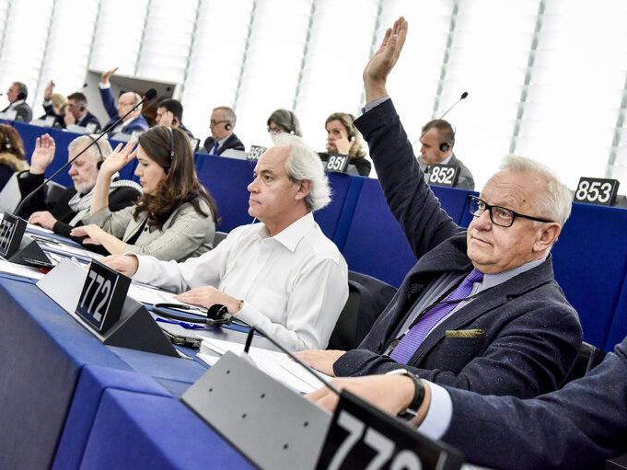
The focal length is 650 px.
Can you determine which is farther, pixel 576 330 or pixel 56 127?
pixel 56 127

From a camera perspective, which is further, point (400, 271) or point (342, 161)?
point (342, 161)

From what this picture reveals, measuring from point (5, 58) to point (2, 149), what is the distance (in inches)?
273

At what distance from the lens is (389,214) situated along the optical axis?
2766 mm

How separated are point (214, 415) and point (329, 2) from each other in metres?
7.55

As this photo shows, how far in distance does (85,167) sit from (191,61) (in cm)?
567

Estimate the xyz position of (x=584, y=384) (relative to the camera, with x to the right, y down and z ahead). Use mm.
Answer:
(392, 218, 952)

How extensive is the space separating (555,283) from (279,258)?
89cm

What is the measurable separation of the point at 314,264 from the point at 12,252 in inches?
32.2

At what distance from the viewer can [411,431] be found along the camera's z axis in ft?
1.69

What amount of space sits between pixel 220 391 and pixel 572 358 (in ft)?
2.38

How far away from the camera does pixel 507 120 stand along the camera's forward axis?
6.16 m

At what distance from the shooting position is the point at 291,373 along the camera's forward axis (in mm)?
1100

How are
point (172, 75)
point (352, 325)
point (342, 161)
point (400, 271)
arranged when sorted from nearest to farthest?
1. point (352, 325)
2. point (400, 271)
3. point (342, 161)
4. point (172, 75)

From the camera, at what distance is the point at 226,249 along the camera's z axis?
224 cm

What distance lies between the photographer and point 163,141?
9.46 feet

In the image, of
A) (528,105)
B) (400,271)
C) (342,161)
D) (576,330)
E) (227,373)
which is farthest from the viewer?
(528,105)

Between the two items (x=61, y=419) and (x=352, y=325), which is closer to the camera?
(x=61, y=419)

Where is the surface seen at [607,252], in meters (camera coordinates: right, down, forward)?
(0.94, 0.06, 2.10)

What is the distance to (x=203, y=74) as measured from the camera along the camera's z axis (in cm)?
874

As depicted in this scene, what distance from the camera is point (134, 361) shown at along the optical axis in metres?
0.97

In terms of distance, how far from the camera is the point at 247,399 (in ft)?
2.34

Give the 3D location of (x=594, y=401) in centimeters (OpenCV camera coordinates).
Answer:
(40, 24, 93)
